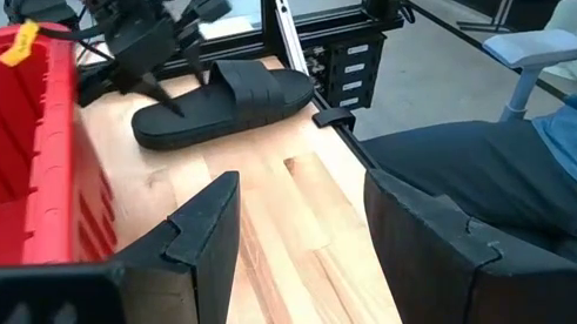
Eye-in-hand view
Camera view: the small yellow tag at (19, 41) left or right of the gripper? Return JSON. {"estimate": "left"}
Question for the scene: gripper goes 34 cm ahead in its facing direction — is the small yellow tag at (19, 41) still beyond it? Return JSON. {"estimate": false}
State the up/down offset of the small yellow tag at (19, 41) from the gripper's pointing line in the end effector's frame. Measure in centimetres. Return JSON. Positive means down. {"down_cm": -0.7}
